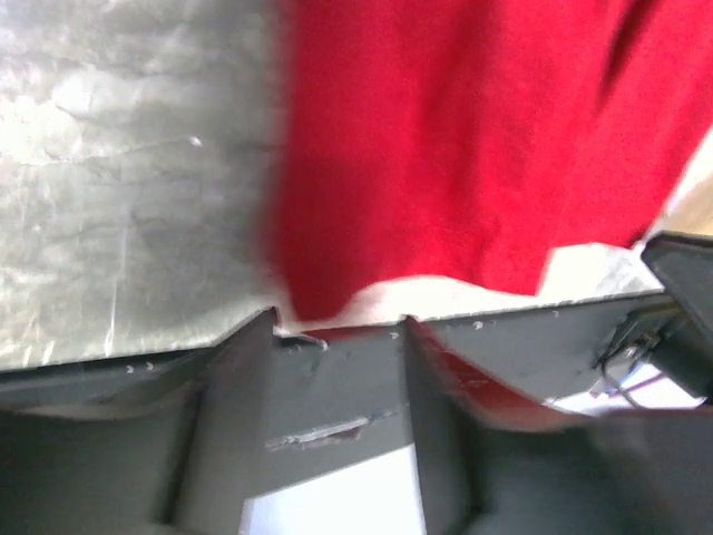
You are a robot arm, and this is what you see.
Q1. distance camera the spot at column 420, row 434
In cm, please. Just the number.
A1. 9.9

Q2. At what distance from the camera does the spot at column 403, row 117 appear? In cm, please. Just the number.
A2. 14.3

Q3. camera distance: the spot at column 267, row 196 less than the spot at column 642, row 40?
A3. Yep.

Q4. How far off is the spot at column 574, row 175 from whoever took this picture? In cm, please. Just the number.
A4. 20.4

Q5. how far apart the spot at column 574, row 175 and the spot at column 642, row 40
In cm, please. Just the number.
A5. 5.8

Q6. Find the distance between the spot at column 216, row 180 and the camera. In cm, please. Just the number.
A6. 12.8

